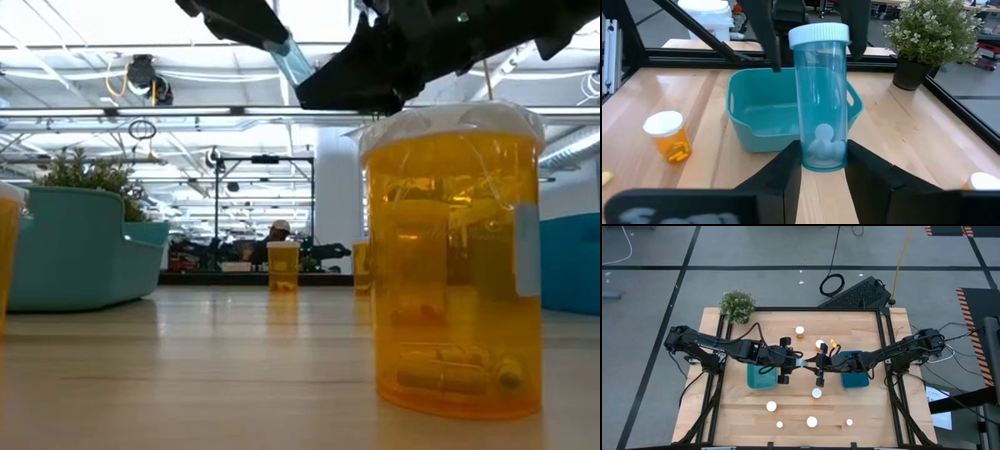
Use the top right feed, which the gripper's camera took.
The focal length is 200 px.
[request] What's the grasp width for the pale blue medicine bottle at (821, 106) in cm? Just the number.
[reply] 2.3
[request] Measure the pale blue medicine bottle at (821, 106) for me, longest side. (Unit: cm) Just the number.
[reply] 6.7
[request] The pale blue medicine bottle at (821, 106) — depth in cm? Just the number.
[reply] 9.2
